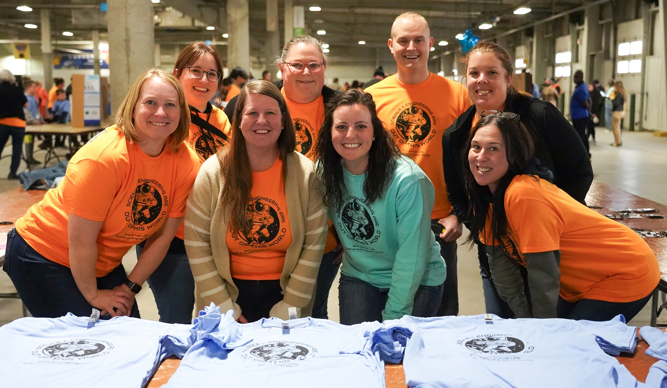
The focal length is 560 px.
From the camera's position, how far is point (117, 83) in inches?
288

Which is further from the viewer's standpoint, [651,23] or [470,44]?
[651,23]

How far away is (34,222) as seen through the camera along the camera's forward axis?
86.6 inches

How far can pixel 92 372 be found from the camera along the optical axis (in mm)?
1443

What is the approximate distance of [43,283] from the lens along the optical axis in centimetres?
217

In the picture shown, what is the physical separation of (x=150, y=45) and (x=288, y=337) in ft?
21.5

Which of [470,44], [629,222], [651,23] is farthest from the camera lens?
[651,23]

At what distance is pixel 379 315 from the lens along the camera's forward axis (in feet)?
7.83

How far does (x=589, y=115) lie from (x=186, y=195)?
1141 centimetres

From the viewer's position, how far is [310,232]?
2306mm

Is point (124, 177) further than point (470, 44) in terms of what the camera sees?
No

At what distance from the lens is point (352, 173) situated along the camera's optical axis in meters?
2.31

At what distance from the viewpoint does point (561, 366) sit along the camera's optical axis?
1496 mm

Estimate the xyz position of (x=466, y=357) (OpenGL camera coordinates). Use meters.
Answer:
(0.36, -0.45, -1.53)

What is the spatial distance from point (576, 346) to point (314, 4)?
19.2 m

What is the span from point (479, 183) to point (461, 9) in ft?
68.1

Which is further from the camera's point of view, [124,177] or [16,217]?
[16,217]

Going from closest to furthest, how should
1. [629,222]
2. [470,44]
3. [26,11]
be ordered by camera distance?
[629,222] → [470,44] → [26,11]

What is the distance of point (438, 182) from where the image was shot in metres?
2.84

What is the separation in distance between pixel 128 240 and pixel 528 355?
1.52m

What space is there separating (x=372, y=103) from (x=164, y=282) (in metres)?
1.24

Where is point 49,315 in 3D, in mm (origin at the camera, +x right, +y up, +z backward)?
(-1122, -481, -2218)

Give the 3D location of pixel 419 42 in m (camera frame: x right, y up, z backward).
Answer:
(0.44, 0.77, -2.86)
